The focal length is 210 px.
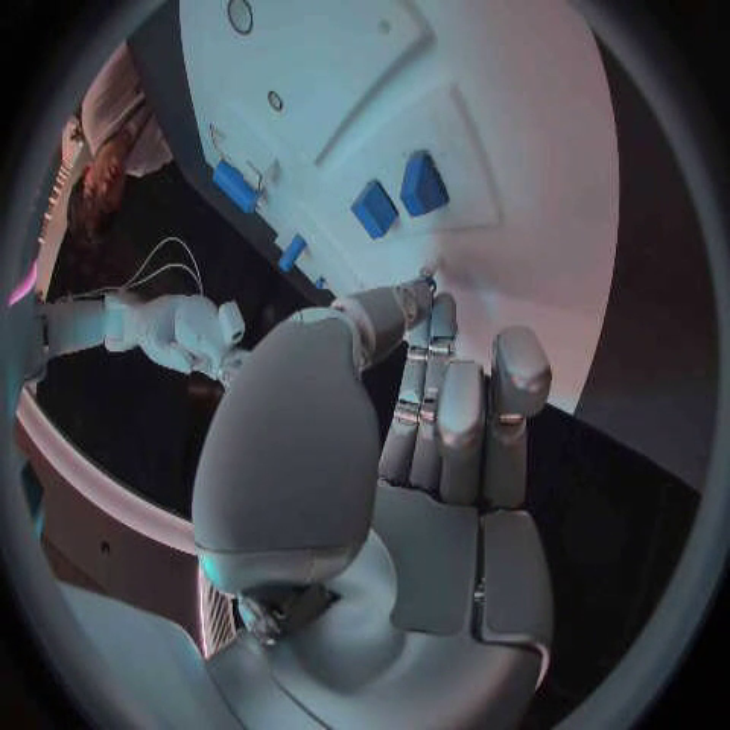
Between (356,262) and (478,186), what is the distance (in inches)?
6.31

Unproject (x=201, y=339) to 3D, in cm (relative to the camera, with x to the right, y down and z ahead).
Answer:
(-27.4, -3.5, 27.6)

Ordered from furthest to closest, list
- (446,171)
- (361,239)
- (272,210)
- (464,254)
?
(272,210) → (361,239) → (464,254) → (446,171)

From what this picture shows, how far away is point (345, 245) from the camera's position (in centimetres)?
19.6

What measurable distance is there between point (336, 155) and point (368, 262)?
0.101m

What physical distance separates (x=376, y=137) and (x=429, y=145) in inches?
1.09

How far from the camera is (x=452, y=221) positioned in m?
0.089

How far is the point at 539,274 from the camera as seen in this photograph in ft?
0.256

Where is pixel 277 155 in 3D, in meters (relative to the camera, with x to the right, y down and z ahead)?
(-0.073, -0.138, 0.126)

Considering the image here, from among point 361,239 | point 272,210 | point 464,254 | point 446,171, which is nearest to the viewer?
point 446,171

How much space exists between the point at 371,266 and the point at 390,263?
0.107 ft

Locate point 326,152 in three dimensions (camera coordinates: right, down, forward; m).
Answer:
(-0.025, -0.106, 0.100)

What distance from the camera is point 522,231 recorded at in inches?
2.72

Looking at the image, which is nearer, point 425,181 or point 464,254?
point 425,181

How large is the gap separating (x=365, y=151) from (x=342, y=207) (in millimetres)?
61

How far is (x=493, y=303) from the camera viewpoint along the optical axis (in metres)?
0.122

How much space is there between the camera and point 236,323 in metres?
0.305

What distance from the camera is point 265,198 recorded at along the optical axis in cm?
21.4

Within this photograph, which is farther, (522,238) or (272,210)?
(272,210)

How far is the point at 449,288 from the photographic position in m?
0.145

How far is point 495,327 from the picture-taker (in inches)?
5.58

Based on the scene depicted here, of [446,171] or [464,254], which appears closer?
[446,171]

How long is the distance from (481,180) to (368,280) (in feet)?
0.581
